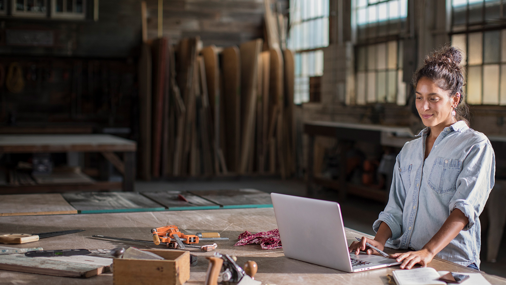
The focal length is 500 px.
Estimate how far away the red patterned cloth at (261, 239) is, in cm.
198.6
